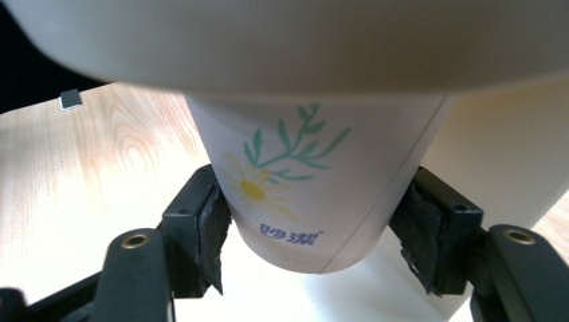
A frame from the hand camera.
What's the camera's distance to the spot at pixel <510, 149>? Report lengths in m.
0.092 m, roughly.
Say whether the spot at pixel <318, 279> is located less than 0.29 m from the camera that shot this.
Yes
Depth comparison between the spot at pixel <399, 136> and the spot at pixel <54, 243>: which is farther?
the spot at pixel <54, 243>
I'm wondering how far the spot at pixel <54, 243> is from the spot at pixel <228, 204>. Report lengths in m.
Straight line: 0.204 m.
